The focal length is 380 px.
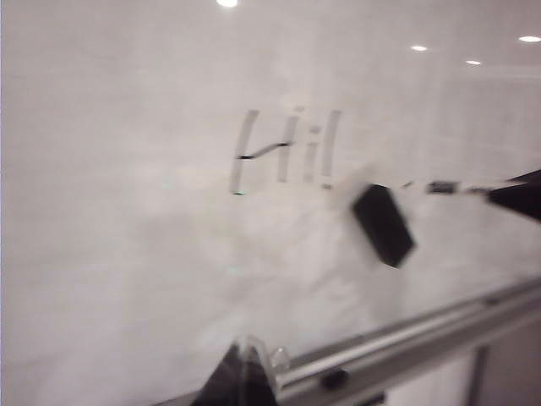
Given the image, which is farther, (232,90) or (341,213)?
(341,213)

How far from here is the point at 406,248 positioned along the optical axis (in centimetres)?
54.0

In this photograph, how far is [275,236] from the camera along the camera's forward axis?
0.445m

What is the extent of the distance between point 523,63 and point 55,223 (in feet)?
2.319

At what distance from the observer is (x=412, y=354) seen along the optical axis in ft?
1.999

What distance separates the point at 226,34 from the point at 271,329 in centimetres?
33.8

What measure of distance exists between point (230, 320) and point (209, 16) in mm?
317

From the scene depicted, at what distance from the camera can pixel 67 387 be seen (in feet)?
1.175

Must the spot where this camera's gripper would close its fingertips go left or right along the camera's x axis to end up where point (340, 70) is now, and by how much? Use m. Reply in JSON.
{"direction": "right", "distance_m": 0.080}

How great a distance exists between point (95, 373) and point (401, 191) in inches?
16.93

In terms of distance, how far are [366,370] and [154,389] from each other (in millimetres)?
304

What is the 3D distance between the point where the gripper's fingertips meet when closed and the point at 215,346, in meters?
0.370

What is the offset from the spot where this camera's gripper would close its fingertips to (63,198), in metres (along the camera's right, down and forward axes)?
(-0.167, -0.043, 0.224)

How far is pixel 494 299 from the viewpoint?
2.569 feet

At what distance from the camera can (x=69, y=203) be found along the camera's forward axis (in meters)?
0.322

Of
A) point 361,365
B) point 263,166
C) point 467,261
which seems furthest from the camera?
point 467,261

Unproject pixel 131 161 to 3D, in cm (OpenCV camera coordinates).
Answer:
(-12.9, -3.8, 33.9)

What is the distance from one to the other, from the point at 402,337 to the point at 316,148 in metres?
0.373

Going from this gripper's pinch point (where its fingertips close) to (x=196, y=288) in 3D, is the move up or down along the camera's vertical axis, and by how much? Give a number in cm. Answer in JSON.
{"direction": "down", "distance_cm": 5.1}

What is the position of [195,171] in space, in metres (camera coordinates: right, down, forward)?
(-0.080, -0.032, 0.373)

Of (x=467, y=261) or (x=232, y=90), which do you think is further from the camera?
(x=467, y=261)

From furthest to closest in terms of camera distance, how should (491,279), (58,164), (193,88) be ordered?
1. (491,279)
2. (193,88)
3. (58,164)

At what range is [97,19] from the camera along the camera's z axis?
30.1 centimetres

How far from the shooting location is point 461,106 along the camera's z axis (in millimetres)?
567

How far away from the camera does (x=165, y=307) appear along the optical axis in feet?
1.285

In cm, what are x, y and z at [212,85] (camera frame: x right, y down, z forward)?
(-6.1, -11.1, 36.2)

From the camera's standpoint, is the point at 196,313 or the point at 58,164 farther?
the point at 196,313
